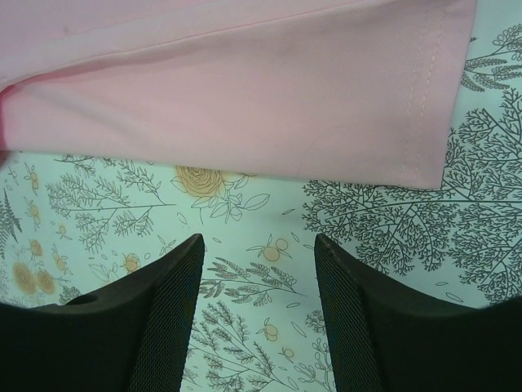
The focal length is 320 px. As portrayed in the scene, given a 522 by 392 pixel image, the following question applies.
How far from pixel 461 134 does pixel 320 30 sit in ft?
0.29

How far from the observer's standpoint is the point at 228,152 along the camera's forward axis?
0.21 metres

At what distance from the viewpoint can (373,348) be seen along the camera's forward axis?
0.231ft

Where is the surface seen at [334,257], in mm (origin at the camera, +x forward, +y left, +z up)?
(110, -25, -20)

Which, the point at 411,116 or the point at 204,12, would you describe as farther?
the point at 204,12

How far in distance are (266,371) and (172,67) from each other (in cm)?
22.9

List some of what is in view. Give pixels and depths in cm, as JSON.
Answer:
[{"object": "pink hem", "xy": [245, 114], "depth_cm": 19.9}]

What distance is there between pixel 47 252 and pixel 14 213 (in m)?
0.06

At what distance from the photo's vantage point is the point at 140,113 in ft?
0.76

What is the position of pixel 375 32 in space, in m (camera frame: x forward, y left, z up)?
(0.159, -0.057, 0.083)

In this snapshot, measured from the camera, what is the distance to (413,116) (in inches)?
6.33

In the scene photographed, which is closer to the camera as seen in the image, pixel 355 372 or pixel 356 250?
pixel 355 372

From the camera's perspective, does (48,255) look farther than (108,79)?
Yes

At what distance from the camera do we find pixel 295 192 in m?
0.20

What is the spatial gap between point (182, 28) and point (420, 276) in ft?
0.68

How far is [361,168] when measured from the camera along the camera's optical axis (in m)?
0.18

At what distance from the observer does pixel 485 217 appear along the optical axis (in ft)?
0.52

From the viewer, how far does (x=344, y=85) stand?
0.17 meters
